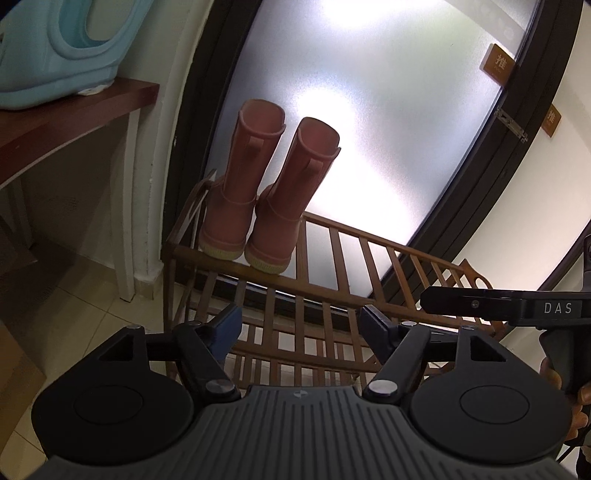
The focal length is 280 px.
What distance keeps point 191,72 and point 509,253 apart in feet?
4.30

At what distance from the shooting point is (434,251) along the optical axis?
3.006 feet

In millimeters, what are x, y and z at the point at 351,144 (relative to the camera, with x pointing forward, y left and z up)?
(754, -140, 281)

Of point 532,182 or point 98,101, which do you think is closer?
point 98,101

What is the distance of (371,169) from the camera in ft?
2.61

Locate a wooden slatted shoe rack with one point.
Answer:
(369,251)

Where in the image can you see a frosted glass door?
(369, 111)

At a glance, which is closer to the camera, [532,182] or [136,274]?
[532,182]

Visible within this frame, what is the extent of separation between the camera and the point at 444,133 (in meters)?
0.70

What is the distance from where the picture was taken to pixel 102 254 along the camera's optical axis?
879 mm

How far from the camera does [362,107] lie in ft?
2.25

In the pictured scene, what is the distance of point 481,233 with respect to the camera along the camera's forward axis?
880 millimetres

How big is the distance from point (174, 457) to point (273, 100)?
785mm

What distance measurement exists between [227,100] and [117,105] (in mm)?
332

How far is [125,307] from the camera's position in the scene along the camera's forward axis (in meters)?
0.90

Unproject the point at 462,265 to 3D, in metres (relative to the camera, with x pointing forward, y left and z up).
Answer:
(0.638, -0.417, -0.058)

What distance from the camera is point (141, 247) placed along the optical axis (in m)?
0.86

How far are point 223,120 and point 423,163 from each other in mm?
607

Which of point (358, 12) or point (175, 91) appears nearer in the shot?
point (358, 12)
